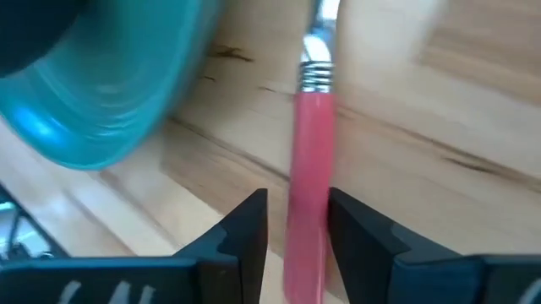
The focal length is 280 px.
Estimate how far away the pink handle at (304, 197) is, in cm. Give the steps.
Real size: about 1.3 cm
Edge pixels: (289, 197), (327, 199)
Apparent size = sqrt((327 - 289)^2 + (199 - 197)^2) = 38 px
Distance from the camera = focal length * real size / apparent size = 280 * 1.3 / 38 = 9.6 cm
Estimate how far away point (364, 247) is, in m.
0.073
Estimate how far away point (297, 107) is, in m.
0.092
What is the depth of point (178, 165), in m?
0.136
